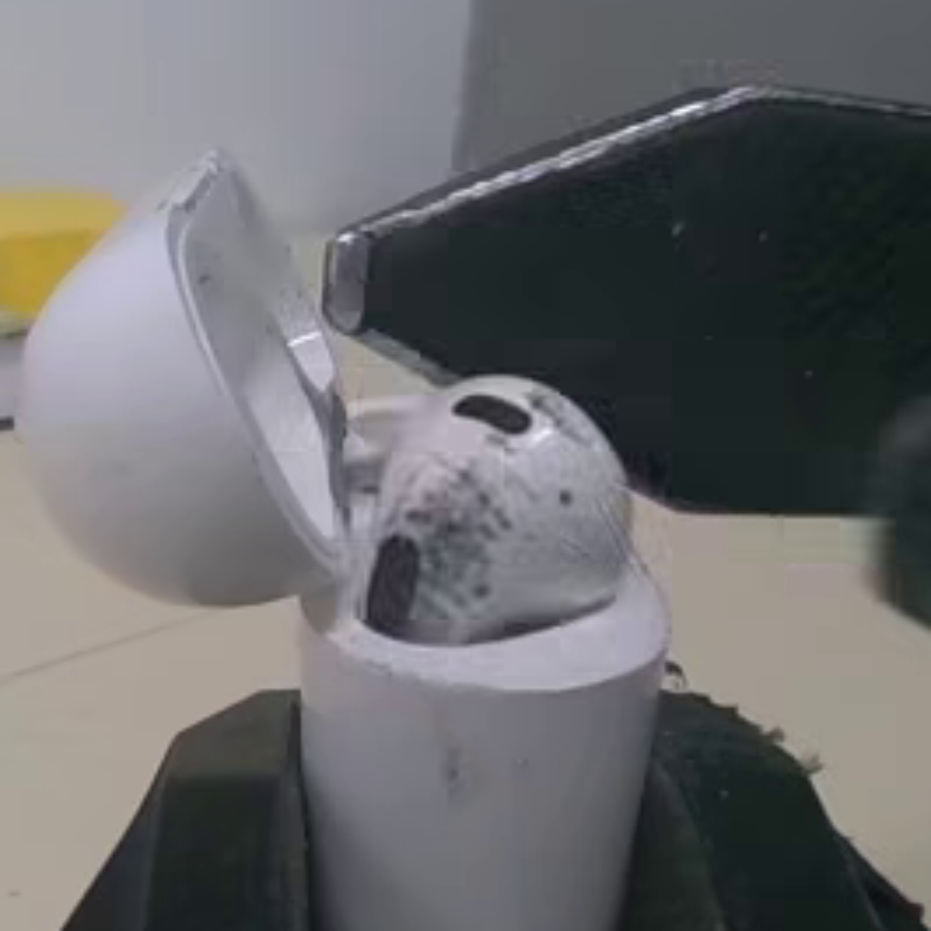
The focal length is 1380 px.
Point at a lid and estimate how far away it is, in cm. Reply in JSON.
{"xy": [155, 404], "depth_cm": 6.7}
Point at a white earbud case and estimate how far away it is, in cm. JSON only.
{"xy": [477, 813], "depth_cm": 7.2}
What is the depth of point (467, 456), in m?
0.07
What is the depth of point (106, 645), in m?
0.34
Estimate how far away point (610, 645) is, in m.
0.07
